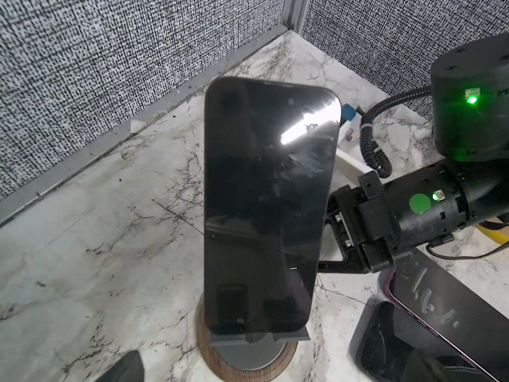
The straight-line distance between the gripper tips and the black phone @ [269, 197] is seven centimetres.
